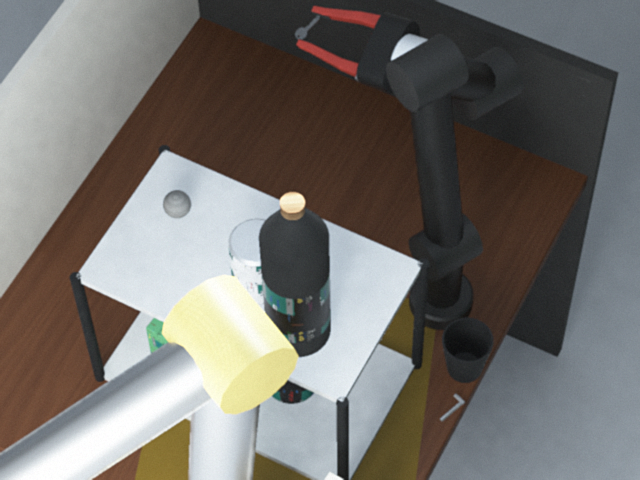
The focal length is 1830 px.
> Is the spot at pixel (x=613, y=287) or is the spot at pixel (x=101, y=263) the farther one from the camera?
the spot at pixel (x=613, y=287)
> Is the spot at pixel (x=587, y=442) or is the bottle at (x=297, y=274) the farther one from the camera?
the spot at pixel (x=587, y=442)
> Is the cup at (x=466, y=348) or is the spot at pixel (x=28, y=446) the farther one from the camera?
the cup at (x=466, y=348)
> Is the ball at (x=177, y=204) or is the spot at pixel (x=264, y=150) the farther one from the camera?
the spot at pixel (x=264, y=150)
